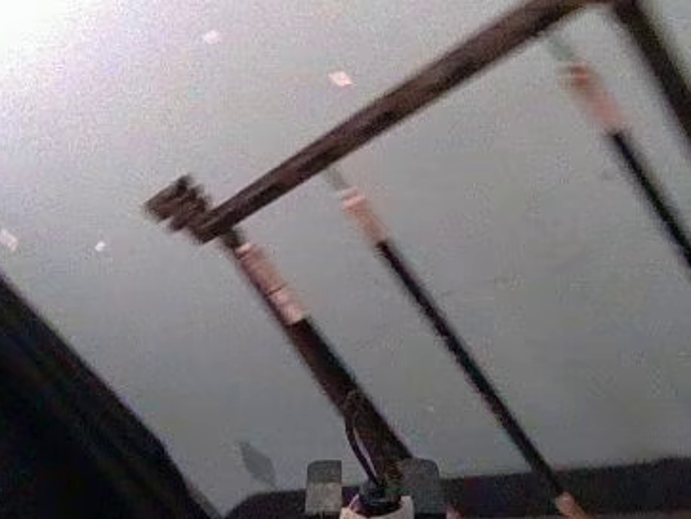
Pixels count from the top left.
what depth is the point at (365, 12) at
Report lengths in centimeters.
Answer:
47.9 centimetres
distance the point at (531, 180) and the point at (329, 58)
Report lengths in centimeters.
Answer:
16.1 centimetres
Give me the range from the camera to the point at (489, 0). Report lengths in centimeters.
Answer:
42.9 centimetres
Depth reading at the point at (165, 140)? Report lengths in centimeters.
Answer:
66.6 centimetres
Can you tell how far the point at (562, 132) is from the camera? Report lengths in centimeters.
Answer:
45.3 centimetres
What's the distance from my viewpoint to the point at (329, 58)? Report lengths in centimeters.
Answer:
51.5 centimetres
